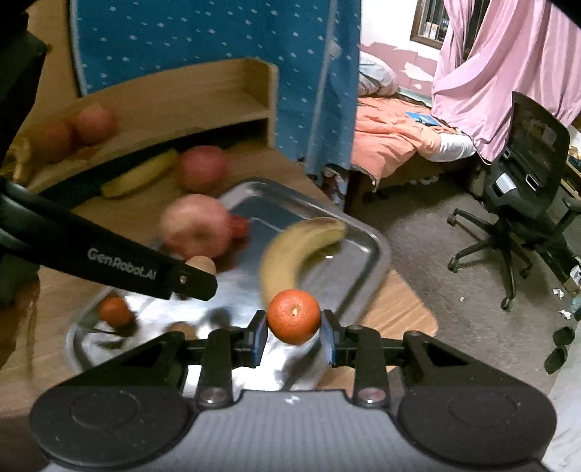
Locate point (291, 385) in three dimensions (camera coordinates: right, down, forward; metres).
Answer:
(-0.002, 0.098, 0.184)

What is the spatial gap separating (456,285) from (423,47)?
7.224 ft

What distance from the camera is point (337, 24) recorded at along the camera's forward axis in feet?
1.068

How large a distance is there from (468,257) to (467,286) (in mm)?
212

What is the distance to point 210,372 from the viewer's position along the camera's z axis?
0.066 m

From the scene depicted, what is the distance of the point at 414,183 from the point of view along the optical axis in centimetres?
161.4

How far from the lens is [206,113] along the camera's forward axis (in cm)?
34.2

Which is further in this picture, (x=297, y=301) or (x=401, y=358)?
(x=297, y=301)

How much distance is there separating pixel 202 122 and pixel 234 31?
0.187 metres

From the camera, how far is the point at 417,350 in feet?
0.251

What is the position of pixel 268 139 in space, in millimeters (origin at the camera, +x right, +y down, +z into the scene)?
(-39, -179, 394)

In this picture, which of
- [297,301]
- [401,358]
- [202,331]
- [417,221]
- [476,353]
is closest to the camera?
[401,358]

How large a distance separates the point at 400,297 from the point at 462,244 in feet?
4.566

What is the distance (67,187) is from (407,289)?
454 millimetres

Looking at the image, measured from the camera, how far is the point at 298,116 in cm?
47.0

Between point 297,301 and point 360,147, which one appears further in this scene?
point 360,147

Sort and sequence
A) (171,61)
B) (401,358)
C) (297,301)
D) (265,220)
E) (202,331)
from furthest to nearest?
(171,61) → (265,220) → (202,331) → (297,301) → (401,358)

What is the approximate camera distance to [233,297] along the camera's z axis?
0.232 meters

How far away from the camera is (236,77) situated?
1.243 feet

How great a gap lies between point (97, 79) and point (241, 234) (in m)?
0.361

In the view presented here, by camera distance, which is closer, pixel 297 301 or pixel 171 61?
pixel 297 301

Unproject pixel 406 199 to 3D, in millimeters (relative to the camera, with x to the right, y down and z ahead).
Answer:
(686, -325, 1513)

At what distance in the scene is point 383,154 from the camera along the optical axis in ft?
3.482
